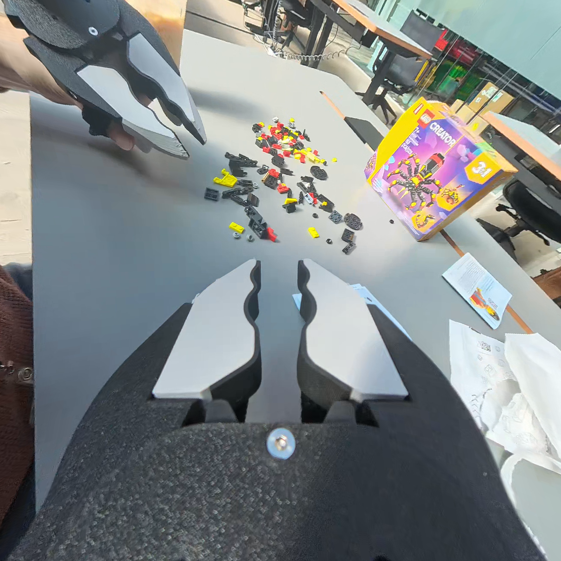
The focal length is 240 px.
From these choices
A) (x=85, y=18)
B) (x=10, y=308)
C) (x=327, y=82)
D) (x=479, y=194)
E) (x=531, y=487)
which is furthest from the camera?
(x=327, y=82)

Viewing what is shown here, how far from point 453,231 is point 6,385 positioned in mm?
639

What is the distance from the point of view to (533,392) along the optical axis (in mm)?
244

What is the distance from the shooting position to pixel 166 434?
54 mm

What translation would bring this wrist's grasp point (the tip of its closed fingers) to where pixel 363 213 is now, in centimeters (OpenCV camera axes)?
(14.0, -10.3, 25.3)

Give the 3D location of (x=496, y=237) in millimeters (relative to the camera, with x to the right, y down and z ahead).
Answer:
(1728, -340, 1882)

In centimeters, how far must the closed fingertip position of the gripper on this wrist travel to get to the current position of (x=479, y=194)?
36.1

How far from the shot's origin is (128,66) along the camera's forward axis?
0.205 m

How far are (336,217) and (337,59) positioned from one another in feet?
17.378

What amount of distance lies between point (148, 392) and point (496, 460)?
0.345m

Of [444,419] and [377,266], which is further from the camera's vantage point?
[377,266]

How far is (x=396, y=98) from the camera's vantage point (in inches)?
155.23

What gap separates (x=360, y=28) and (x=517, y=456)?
9.017 feet

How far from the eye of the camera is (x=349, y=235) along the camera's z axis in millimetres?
343

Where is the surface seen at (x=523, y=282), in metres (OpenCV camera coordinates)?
(0.478, 0.005, 0.464)

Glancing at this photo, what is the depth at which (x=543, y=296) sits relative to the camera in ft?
1.524

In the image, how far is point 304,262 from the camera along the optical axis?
0.403 feet

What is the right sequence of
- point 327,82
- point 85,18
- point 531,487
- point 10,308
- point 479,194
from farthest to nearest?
1. point 327,82
2. point 479,194
3. point 531,487
4. point 85,18
5. point 10,308

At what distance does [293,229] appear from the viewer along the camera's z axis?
31.7cm

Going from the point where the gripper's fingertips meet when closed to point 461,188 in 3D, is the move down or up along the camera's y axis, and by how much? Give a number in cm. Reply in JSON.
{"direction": "up", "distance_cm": 12.2}

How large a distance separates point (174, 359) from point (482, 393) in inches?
13.61

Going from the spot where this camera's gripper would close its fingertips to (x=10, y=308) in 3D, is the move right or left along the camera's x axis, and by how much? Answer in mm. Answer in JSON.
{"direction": "left", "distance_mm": 188}

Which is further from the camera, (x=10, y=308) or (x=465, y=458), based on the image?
(x=10, y=308)

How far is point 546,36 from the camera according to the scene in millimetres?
2460

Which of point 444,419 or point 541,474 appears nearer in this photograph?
point 444,419

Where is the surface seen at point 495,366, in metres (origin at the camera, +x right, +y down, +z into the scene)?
(0.271, 0.108, 0.296)

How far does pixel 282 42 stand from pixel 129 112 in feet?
14.099
